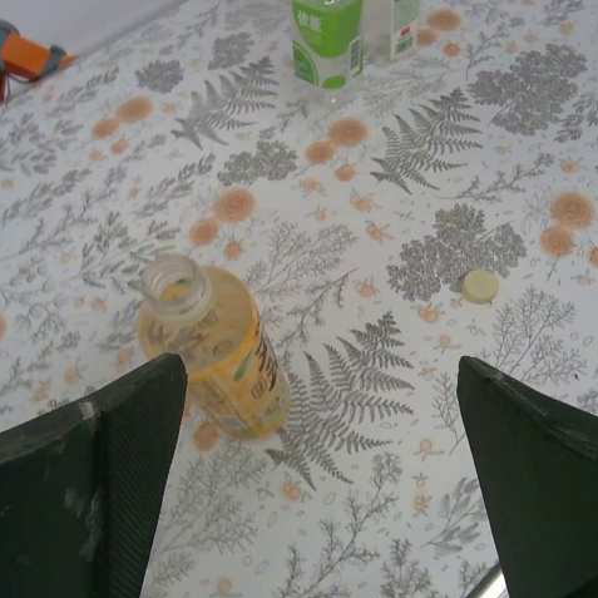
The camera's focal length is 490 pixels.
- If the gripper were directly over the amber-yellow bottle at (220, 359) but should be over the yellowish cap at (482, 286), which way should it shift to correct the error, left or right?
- Right.
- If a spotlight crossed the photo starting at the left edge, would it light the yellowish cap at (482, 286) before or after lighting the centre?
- After.
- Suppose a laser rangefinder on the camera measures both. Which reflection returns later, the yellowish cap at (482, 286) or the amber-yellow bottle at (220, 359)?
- The yellowish cap.
